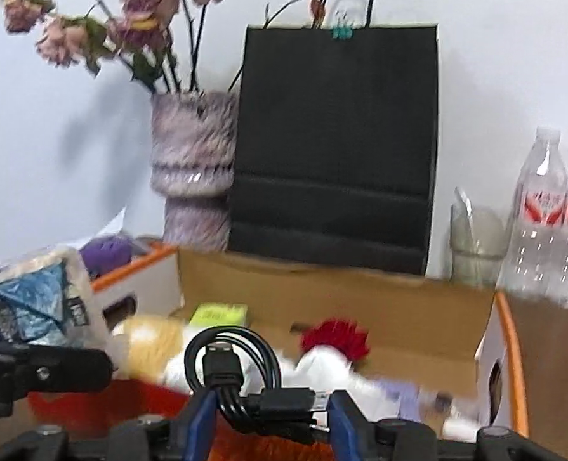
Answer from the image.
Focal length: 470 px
pixel (271, 92) camera distance (millimetres): 579
pixel (71, 77) → pixel (565, 203) length (millimetres): 889
distance from camera to pixel (114, 236) (millimetres): 453
depth excess of pixel (71, 77) over pixel (565, 203) (millimetres): 339
depth to pixel (459, 195) (millimetres): 619
straight-line distance pixel (317, 204) to pixel (451, 236) (millimetres): 182
pixel (317, 204) z distance from camera (millimetres): 581
